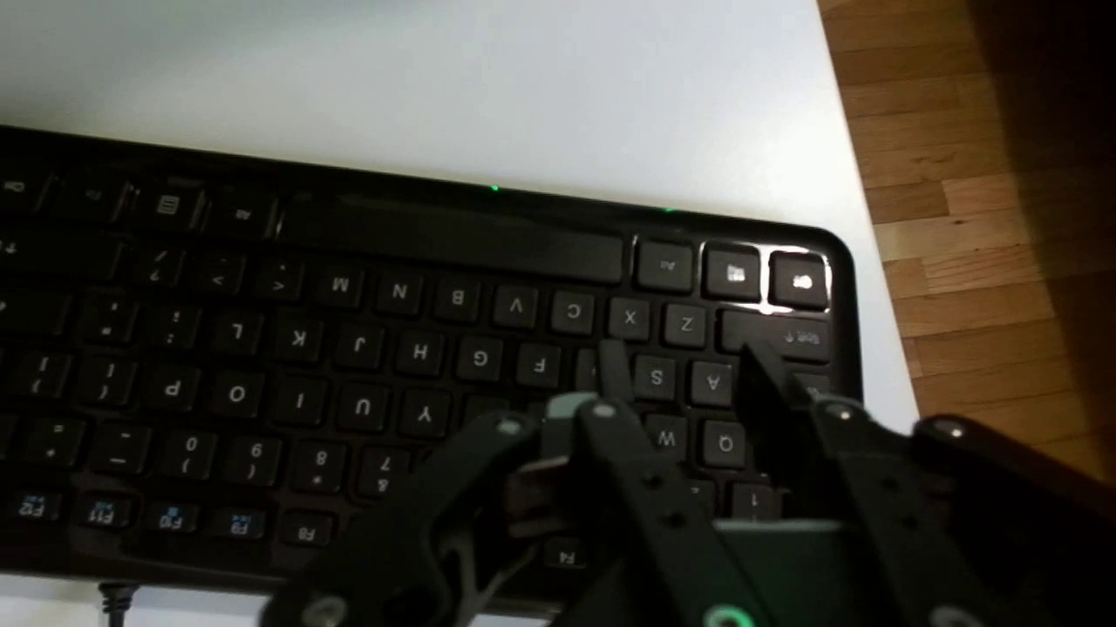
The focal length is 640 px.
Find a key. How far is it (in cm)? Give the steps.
Pixel: (713, 380)
Opposite edges: (710, 406), (712, 362)
Size in pixels = sqrt((712 - 710)^2 + (406 - 362)^2) = 44 px
Physical size ≈ 1.4 cm
Distance = focal length * physical size / size in pixels = 640 * 1.4 / 44 = 20.4 cm
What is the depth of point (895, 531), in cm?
8.6
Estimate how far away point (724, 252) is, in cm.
22.0
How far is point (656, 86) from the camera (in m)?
0.250
